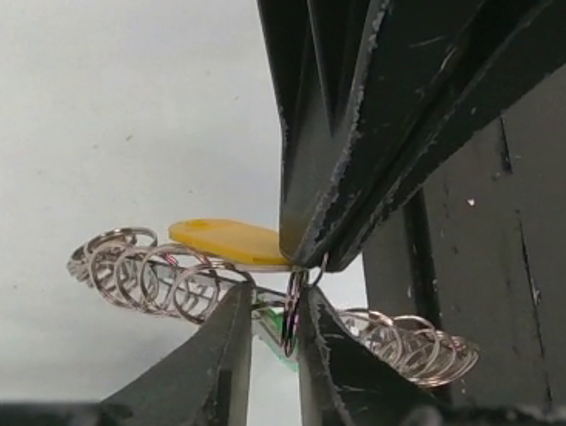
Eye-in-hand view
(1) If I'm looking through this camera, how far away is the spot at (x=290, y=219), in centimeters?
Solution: 13.4 cm
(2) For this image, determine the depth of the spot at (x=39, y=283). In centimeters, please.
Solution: 34.1 cm
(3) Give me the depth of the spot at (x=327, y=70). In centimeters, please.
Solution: 10.8 cm
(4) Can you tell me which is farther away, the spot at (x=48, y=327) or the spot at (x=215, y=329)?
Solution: the spot at (x=48, y=327)
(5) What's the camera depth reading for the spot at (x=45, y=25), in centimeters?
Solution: 38.1 cm
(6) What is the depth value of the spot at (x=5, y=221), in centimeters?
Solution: 34.8 cm
